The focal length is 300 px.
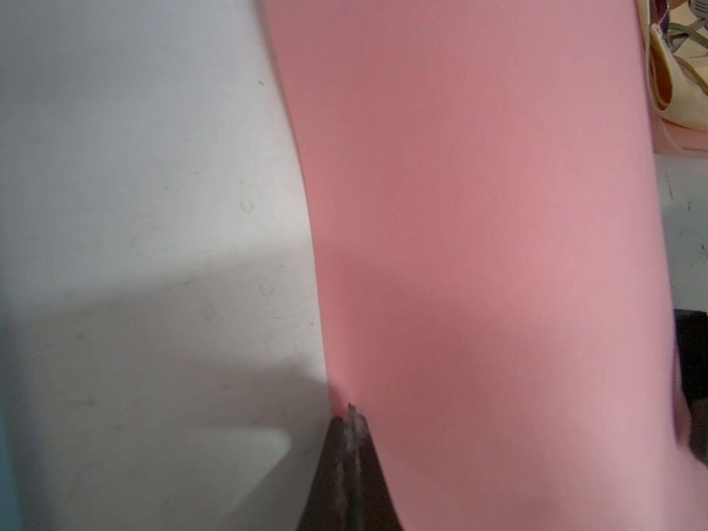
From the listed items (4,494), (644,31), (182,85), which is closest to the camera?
(4,494)

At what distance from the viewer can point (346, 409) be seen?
0.328ft

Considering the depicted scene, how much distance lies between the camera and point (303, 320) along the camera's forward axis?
0.318ft

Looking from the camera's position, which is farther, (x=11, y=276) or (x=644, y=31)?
(x=644, y=31)

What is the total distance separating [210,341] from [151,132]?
5.7 cm

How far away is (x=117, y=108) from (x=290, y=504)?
4.60 inches

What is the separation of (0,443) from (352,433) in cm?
8.0

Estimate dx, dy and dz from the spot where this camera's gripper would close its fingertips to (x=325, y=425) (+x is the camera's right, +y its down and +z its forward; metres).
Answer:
(-0.006, 0.000, 0.002)

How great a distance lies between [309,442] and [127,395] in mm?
53

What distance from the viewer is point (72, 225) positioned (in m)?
0.071

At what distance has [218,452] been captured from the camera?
83 mm

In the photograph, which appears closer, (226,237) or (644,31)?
(226,237)

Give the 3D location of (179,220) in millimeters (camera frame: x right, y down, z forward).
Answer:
(-49, -12, 81)

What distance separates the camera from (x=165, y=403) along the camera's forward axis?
3.08 inches

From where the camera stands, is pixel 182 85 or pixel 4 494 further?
pixel 182 85

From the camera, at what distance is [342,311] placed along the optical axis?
0.329ft

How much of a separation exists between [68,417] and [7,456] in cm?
1.1

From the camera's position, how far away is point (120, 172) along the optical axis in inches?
2.99

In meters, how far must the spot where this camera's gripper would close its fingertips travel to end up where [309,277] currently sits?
0.047

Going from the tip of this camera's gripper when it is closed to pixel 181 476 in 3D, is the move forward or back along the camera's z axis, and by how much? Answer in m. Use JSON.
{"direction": "back", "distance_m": 0.017}

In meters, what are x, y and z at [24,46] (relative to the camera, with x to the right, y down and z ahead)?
(-0.081, -0.051, 0.069)

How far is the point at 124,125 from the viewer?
77mm

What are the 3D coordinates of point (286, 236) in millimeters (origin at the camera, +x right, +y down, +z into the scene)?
(-22, -9, 95)

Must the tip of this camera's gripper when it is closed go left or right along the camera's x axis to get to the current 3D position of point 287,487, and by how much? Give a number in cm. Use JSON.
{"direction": "left", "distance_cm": 1.7}

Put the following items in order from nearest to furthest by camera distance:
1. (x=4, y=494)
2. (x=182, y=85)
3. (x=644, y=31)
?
1. (x=4, y=494)
2. (x=182, y=85)
3. (x=644, y=31)

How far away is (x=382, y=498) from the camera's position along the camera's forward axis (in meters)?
0.065

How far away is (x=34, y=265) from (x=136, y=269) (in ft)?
0.066
